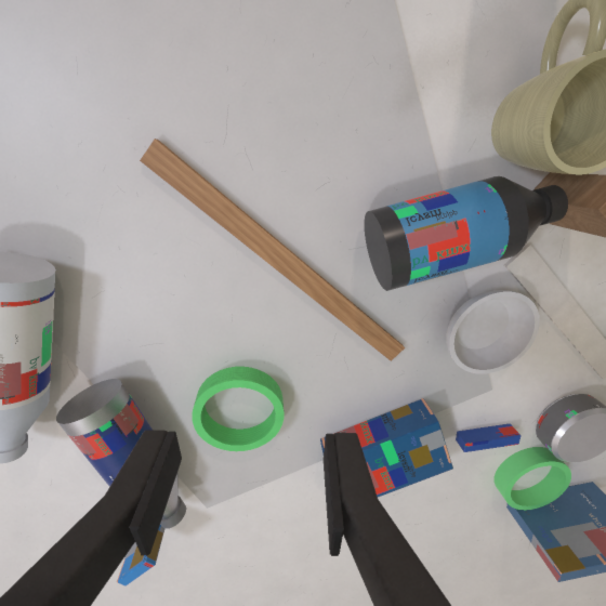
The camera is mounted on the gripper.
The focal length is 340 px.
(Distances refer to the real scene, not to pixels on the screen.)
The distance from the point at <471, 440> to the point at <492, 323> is 155 millimeters.
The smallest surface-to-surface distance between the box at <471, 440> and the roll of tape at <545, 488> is 45 millimeters.
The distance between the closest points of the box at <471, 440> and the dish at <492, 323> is 107 millimeters.
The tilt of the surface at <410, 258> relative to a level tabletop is 1°.
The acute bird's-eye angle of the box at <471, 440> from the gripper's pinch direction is 6°.
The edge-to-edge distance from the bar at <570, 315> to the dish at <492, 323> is 17 millimeters.
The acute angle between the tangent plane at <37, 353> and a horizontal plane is 71°.
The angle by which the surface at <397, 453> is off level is 0°.
